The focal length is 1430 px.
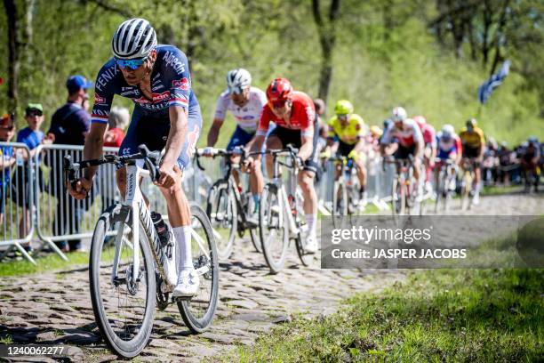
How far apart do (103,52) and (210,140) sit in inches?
540

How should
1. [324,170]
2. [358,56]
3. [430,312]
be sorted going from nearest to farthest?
1. [430,312]
2. [324,170]
3. [358,56]

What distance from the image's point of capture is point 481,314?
1210 cm

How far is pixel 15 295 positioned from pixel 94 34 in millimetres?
19707

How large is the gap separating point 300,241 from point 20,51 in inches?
481

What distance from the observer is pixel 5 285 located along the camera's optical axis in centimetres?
1463

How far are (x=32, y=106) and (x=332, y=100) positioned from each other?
3588cm

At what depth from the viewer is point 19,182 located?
18187 mm

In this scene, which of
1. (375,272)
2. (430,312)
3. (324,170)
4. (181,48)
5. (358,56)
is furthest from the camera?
(358,56)

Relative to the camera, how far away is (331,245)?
72.7ft

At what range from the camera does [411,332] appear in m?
10.5

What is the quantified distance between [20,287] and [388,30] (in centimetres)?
5291

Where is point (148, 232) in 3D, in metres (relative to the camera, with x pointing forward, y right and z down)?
(9.45, -0.81, 0.34)

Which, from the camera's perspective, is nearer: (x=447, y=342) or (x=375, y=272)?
(x=447, y=342)

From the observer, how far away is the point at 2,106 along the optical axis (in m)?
27.6

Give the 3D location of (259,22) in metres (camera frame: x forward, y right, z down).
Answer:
(43.94, -0.39, -4.86)

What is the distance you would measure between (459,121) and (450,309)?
59516 mm

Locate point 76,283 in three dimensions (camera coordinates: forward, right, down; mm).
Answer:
(14648, -2001, 1039)

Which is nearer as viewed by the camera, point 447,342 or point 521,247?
point 447,342

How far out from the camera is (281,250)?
16.7 m

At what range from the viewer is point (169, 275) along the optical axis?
983cm

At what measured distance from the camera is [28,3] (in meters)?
28.8

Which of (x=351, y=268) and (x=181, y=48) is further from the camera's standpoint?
(x=181, y=48)
